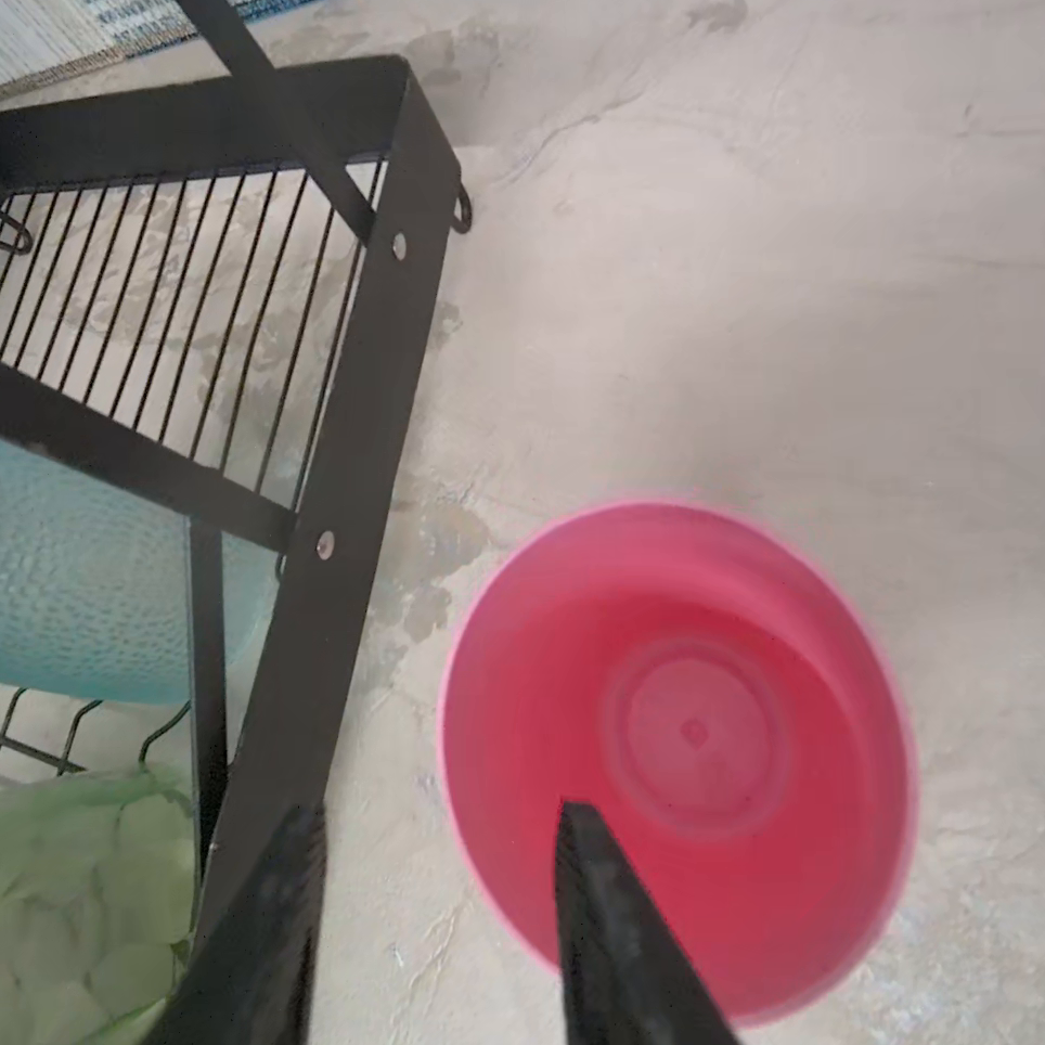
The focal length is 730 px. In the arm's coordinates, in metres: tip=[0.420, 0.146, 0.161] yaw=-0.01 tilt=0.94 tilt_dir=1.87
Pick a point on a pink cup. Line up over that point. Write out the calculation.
Pink cup: at (681, 732)
Going straight down, the gripper lands at: (621, 813)
Gap right in the picture ~ 0.020 m
Gap up in the picture ~ 0.020 m
Picture right, in the arm's axes = (cos(yaw), sin(yaw)) = (cos(-0.01), sin(-0.01)) = (1.000, -0.010)
Picture up, in the arm's axes = (-sin(yaw), cos(yaw)) = (0.010, 1.000)
Move = gap right * picture right + gap up * picture up = 0.020 * (1.000, -0.010) + 0.020 * (0.010, 1.000) = (0.020, 0.020) m
Target = tip + move = (0.420, 0.146) + (0.020, 0.020) = (0.440, 0.166) m
Distance to move = sqrt(0.020**2 + 0.020**2) = 0.028 m
Lined up before moving (within 0.02 m)? 0.028 >= 0.02, so no
